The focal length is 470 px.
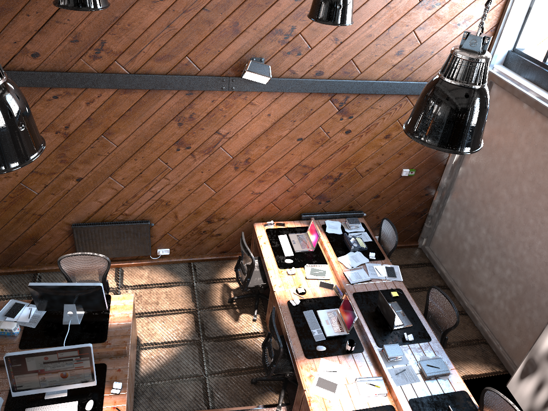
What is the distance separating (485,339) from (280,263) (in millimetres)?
3058

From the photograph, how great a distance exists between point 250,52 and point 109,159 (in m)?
2.19

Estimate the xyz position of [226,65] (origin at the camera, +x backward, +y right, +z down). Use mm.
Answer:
(-5561, -555, -1640)

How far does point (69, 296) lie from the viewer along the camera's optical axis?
4881 millimetres

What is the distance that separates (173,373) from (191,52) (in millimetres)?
3725

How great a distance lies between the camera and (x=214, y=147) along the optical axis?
20.2ft

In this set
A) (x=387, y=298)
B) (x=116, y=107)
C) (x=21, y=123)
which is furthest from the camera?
(x=387, y=298)

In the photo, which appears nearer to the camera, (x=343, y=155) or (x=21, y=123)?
(x=21, y=123)

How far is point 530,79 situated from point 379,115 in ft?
6.15

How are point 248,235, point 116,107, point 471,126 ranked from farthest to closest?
point 248,235 > point 116,107 > point 471,126

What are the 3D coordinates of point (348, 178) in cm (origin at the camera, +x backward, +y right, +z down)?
(-695, 109, -40)

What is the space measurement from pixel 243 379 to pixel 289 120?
10.7 ft

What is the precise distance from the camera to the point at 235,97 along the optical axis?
229 inches

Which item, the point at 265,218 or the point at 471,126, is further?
the point at 265,218

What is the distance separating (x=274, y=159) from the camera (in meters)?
6.48

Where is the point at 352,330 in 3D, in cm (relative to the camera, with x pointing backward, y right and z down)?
(-546, 91, 144)

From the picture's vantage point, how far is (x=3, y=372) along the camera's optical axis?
4550 mm

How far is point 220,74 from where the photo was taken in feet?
18.4

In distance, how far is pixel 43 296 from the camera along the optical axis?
4863 mm

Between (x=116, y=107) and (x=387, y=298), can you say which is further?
(x=387, y=298)

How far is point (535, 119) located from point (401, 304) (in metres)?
2.73

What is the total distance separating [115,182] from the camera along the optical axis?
6145 millimetres

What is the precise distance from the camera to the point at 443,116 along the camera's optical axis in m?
2.45
